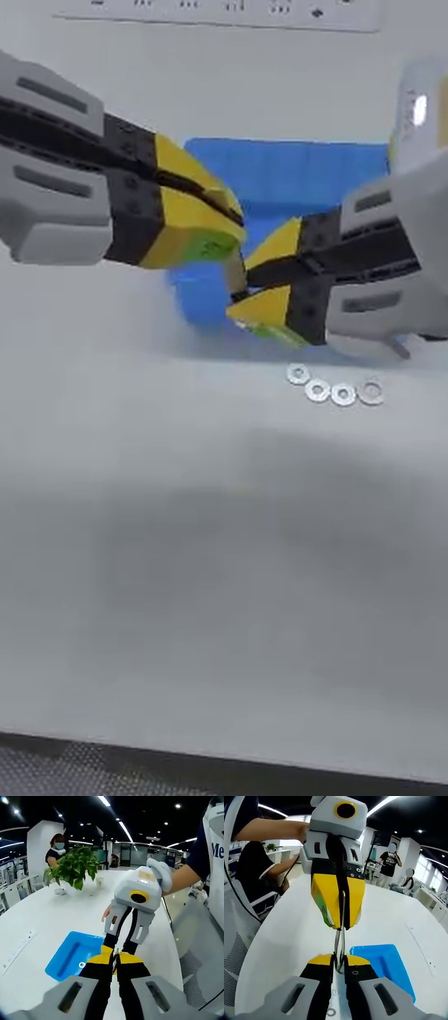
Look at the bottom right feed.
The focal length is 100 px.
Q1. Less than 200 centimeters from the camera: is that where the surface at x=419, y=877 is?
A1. Nope.

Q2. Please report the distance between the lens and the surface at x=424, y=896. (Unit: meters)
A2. Roughly 1.905 meters.

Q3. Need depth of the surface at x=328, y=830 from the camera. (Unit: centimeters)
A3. Depth: 10.5 centimeters.

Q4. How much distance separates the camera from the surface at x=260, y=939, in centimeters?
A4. Close to 19.8 centimeters.

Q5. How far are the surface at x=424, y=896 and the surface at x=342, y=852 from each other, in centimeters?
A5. roughly 306.1 centimeters

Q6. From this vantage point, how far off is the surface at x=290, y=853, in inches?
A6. Somewhere near 125.7 inches.

